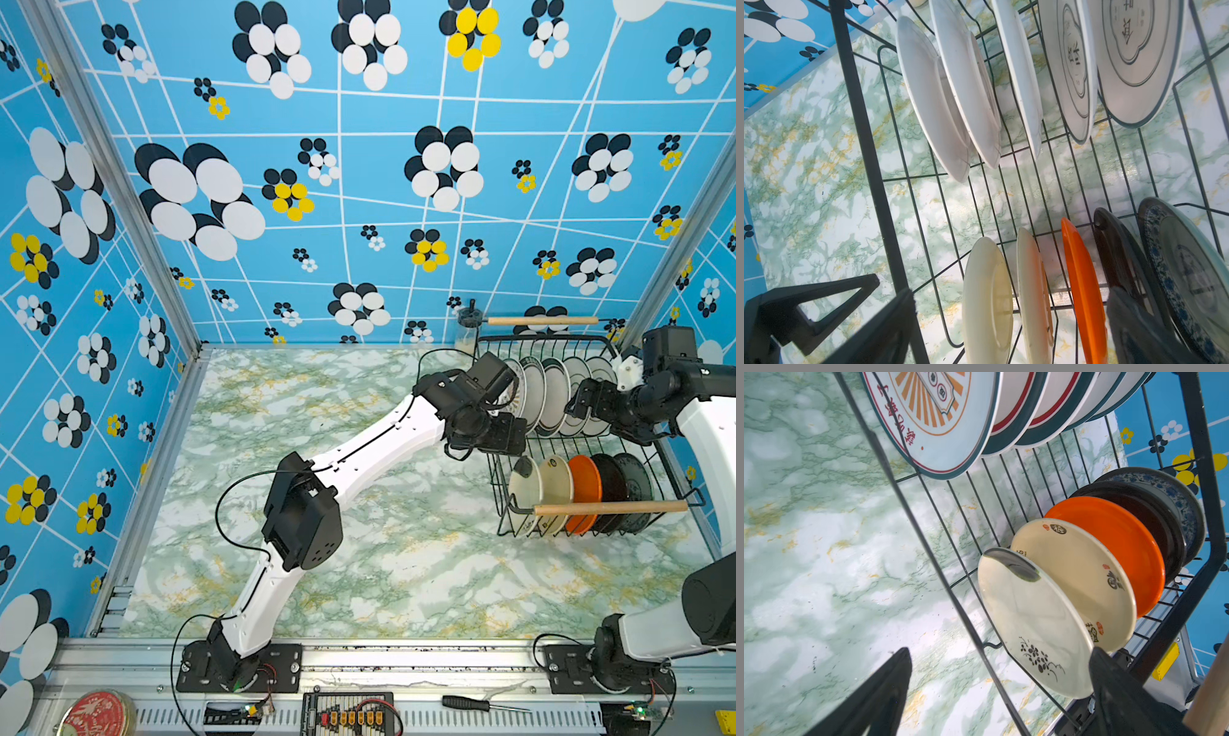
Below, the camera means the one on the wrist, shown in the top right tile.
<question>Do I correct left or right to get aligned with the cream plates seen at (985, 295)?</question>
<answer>Pretty sure it's left.</answer>
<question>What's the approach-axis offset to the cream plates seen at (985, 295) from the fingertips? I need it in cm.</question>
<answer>6.7 cm along the approach axis.</answer>
